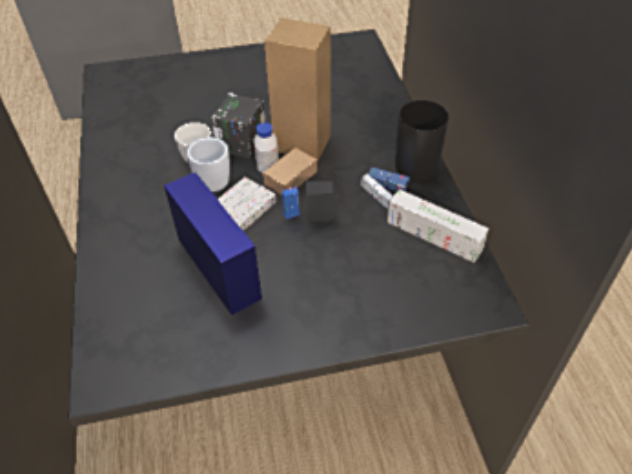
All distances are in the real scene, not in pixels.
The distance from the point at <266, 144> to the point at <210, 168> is 0.118 m.
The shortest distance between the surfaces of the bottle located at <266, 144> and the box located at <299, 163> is 0.011 m.
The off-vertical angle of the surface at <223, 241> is 90°.
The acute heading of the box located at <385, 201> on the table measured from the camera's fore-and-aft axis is 35°.
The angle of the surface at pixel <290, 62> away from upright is 0°.
